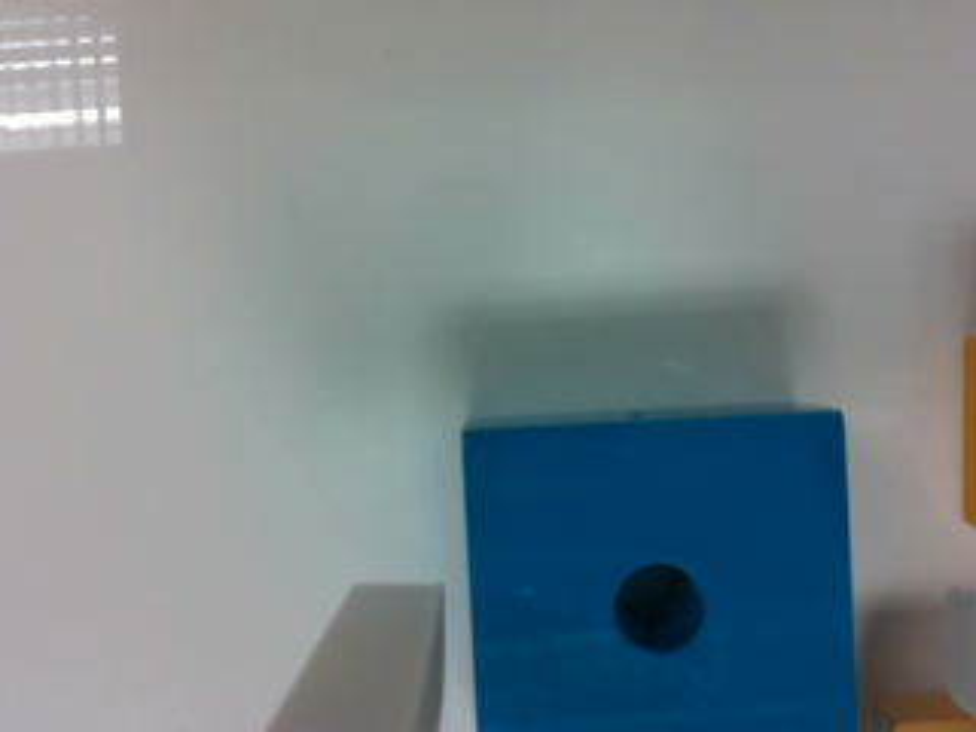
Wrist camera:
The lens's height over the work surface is 20 centimetres.
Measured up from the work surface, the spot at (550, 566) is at 3 centimetres.
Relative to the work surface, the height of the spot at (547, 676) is 3 centimetres.
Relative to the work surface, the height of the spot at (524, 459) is 3 centimetres.
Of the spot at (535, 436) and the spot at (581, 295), the spot at (535, 436) is higher.
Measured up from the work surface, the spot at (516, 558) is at 3 centimetres.
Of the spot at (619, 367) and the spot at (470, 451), the spot at (619, 367) is lower.
